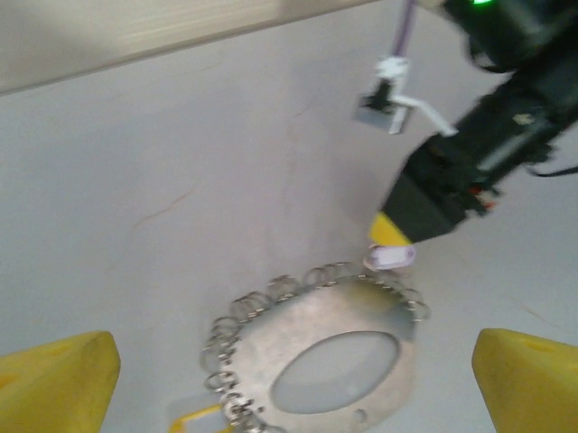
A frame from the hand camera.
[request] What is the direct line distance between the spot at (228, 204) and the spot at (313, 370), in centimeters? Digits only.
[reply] 19.0
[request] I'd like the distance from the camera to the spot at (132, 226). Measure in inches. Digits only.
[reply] 14.1
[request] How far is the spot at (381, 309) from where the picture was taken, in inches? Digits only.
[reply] 12.7
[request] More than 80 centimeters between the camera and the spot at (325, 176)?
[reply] No
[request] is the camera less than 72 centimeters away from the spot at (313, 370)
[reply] Yes
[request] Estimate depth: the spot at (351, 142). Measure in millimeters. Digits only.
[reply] 462
